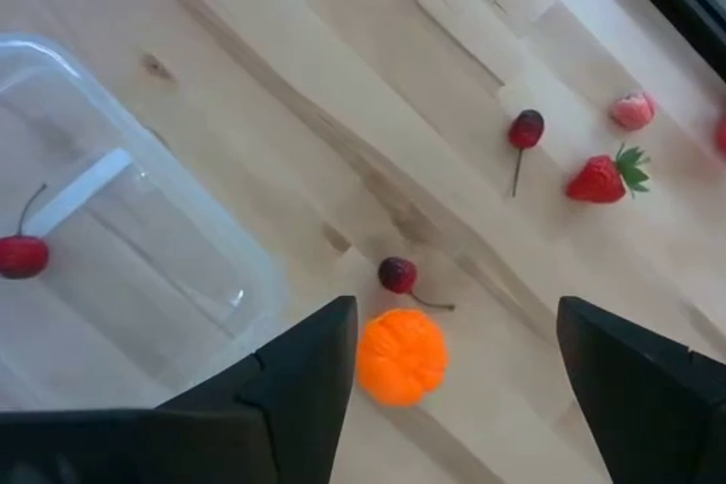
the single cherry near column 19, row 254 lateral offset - left by 216 millimetres
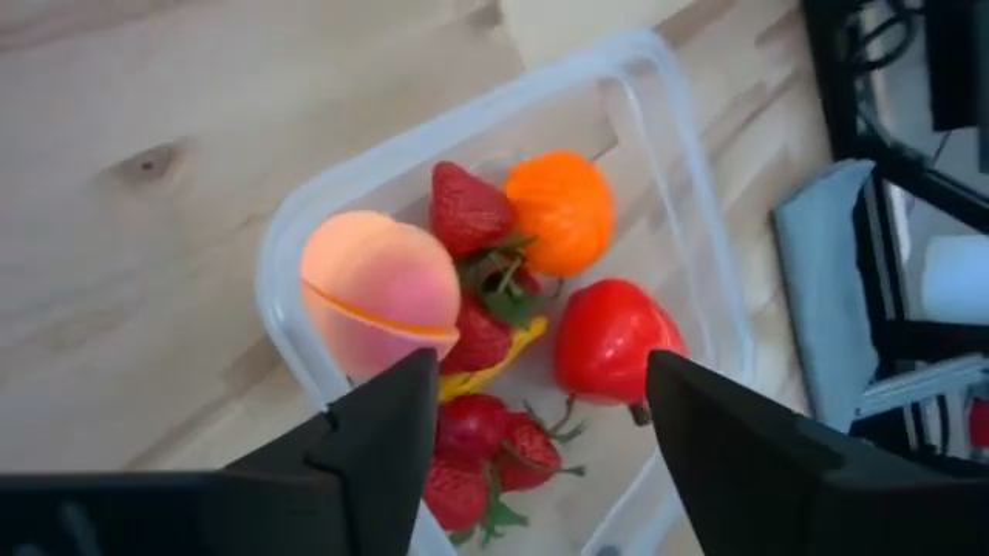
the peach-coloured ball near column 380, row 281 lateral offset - left by 43 millimetres
